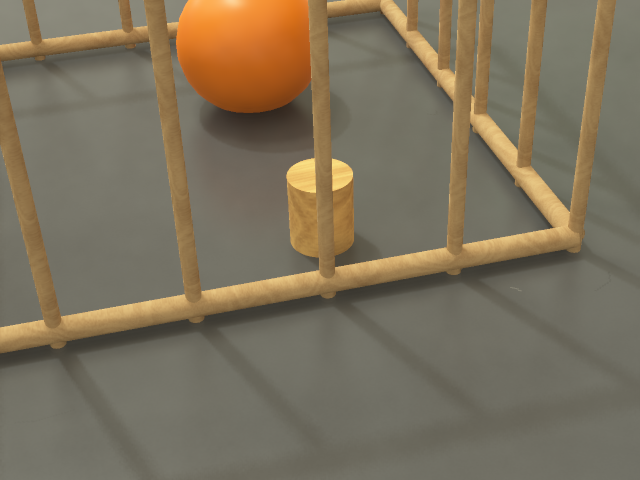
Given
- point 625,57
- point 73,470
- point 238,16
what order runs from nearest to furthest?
point 73,470
point 238,16
point 625,57

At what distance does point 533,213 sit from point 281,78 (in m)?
0.136

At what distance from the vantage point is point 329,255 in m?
0.376

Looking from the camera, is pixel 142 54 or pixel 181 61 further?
pixel 142 54

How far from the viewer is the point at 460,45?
341 millimetres

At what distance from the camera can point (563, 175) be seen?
0.454 m

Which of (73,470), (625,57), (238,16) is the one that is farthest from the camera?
(625,57)

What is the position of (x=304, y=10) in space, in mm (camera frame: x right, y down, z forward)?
(-7, -110, 482)

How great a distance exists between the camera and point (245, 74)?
0.473m

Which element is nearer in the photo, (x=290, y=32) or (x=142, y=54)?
(x=290, y=32)

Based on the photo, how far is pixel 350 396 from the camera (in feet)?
1.126

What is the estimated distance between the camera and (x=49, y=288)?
35.4 centimetres

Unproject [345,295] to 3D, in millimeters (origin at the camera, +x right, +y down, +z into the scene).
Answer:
(10, 21, 388)

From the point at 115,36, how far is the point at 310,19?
279 mm

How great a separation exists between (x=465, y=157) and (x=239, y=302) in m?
0.099

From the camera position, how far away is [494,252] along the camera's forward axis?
39.4cm

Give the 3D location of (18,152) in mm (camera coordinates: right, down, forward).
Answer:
(-96, -28, 322)

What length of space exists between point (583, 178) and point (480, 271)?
0.053m

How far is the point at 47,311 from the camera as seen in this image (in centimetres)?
35.8

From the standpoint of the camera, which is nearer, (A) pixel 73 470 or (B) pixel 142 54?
(A) pixel 73 470

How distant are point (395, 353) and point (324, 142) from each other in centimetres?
7.9

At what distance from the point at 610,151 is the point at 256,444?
9.34 inches

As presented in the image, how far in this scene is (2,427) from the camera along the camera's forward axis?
337 millimetres
